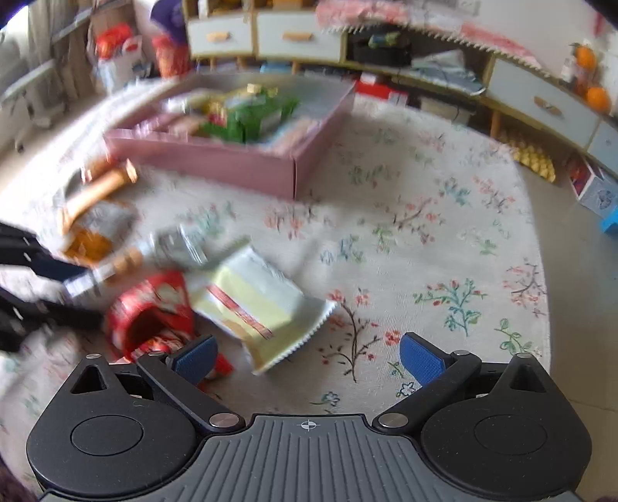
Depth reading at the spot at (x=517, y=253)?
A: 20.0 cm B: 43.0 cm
A: 20.0 cm
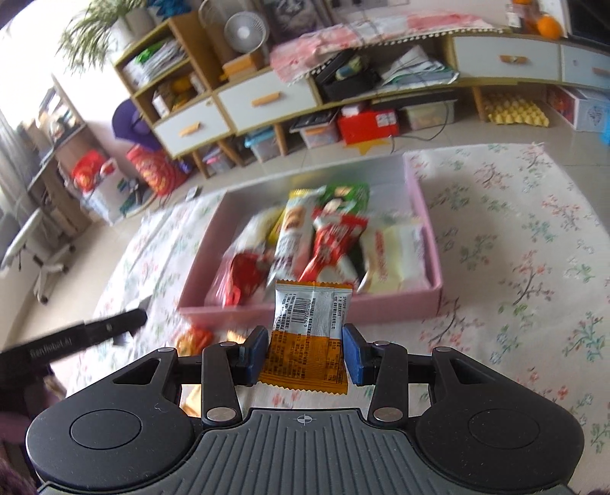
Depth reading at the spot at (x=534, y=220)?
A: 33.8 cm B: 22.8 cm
B: 22.8 cm
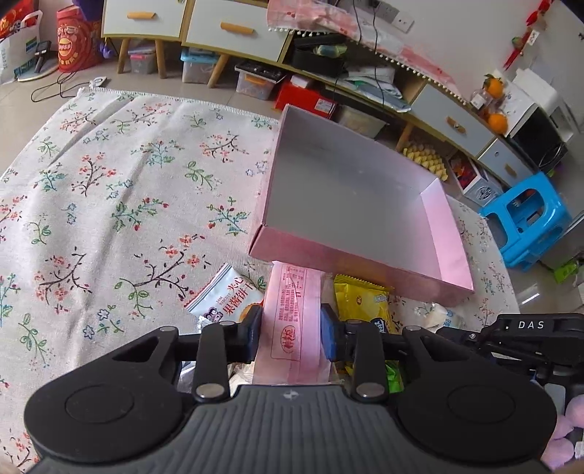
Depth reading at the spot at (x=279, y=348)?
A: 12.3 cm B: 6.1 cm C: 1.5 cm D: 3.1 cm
A: 12.3 cm
